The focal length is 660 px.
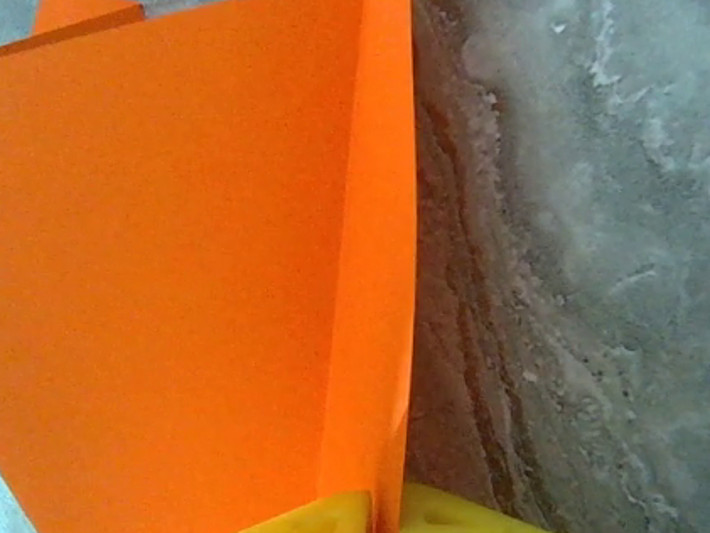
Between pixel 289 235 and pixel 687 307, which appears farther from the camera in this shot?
pixel 289 235

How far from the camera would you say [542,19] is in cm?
7.9

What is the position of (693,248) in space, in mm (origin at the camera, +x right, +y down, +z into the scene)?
(37, -2, 71)

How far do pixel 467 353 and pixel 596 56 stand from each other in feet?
0.143

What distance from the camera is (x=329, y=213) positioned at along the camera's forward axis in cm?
10.6

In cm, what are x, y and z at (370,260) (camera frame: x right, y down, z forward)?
(0.2, -0.1, 9.8)

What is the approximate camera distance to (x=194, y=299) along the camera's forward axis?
0.386ft

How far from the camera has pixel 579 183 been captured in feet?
0.259

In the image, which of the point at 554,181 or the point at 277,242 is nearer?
the point at 554,181

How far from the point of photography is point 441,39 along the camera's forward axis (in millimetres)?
90

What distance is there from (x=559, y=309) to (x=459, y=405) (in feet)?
0.077

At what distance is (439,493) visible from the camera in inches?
3.37

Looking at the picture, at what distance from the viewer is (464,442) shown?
0.323 ft

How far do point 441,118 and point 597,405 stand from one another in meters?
0.044

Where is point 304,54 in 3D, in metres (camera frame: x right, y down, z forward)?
(-0.008, -0.033, 0.102)

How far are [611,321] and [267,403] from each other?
0.064 metres

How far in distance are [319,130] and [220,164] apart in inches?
0.73

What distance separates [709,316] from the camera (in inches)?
2.79

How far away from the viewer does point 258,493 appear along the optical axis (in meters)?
0.125

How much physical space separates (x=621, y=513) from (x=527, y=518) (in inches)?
0.58
